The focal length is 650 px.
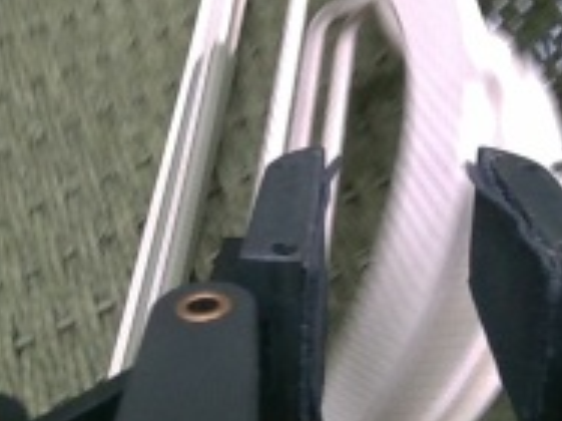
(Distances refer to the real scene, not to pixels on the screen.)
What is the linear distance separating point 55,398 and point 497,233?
6.34 inches

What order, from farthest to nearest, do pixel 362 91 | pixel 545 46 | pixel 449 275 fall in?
pixel 362 91 → pixel 545 46 → pixel 449 275

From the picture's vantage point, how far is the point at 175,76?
25.3 centimetres

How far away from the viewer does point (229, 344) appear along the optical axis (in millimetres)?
66

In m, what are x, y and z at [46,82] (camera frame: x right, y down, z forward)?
(-0.090, -0.050, 0.256)

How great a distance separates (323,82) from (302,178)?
16.0 cm

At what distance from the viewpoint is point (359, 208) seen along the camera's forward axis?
22.7cm

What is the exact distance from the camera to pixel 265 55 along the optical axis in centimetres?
25.6

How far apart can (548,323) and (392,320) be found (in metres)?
0.053

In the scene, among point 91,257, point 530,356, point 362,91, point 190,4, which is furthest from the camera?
point 190,4

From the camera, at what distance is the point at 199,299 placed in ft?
0.244

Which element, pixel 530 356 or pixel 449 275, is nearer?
pixel 530 356

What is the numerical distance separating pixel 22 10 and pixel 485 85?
213 millimetres

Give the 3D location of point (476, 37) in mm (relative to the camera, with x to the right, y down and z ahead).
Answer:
(44, -38, 140)

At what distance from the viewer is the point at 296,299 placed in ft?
0.251

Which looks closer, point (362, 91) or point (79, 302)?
point (79, 302)

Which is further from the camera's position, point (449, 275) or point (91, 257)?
point (91, 257)

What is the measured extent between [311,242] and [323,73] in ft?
0.595

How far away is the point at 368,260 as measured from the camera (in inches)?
8.64

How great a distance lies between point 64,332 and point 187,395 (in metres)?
0.167

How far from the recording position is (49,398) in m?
0.206

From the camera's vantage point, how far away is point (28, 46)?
0.264m

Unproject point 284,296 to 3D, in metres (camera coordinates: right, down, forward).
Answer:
(0.001, 0.010, 0.077)
